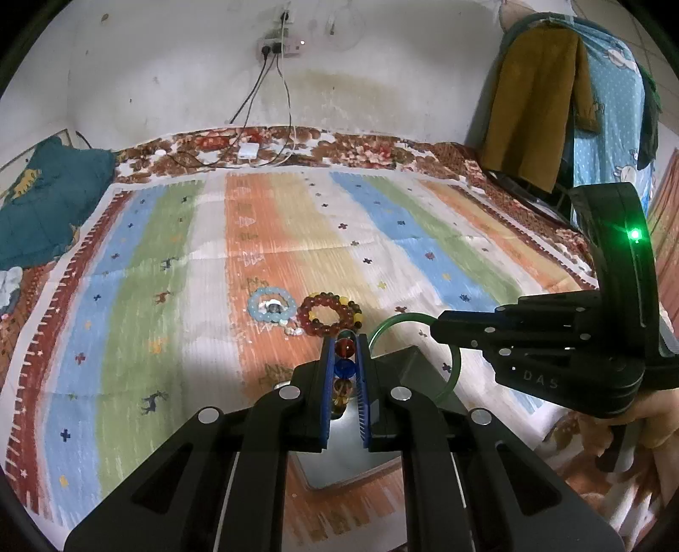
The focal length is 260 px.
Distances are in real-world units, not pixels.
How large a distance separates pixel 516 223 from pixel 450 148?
564mm

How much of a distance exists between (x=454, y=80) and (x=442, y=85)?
0.094m

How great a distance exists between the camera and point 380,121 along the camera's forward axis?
3.476ft

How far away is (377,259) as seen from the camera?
456 millimetres

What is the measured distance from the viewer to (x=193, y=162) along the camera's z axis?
70.4 cm

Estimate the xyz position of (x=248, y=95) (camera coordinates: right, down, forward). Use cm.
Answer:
(-38.1, -73.5, 79.2)

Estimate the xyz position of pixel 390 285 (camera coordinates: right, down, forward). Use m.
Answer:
(0.073, 0.007, 0.409)

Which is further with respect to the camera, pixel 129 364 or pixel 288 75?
pixel 288 75

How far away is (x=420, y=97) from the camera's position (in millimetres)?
1011

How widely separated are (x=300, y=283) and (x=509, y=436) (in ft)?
1.144

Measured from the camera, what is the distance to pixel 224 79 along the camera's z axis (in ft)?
2.317

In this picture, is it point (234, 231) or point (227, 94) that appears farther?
point (227, 94)

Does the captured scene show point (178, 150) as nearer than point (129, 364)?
No

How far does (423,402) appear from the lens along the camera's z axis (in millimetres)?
69

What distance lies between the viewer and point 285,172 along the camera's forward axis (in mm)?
724

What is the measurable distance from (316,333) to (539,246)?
0.795 metres

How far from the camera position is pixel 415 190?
80.8cm
